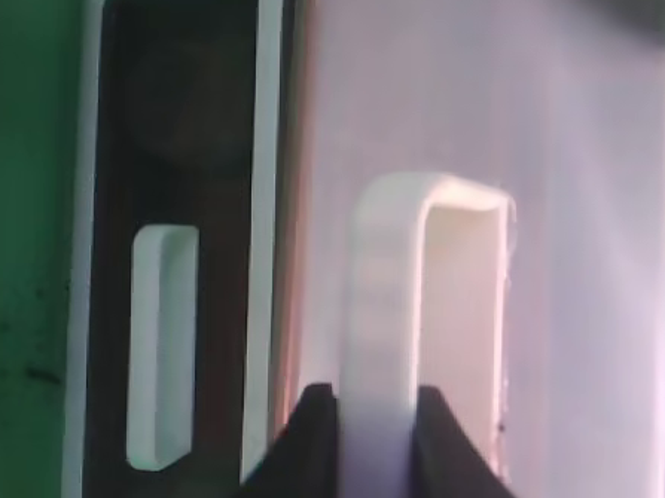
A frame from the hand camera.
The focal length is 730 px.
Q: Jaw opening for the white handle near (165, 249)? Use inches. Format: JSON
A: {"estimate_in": 1.0}
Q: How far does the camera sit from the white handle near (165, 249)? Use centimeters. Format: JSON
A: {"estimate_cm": 26.1}
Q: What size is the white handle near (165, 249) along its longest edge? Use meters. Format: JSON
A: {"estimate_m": 0.085}
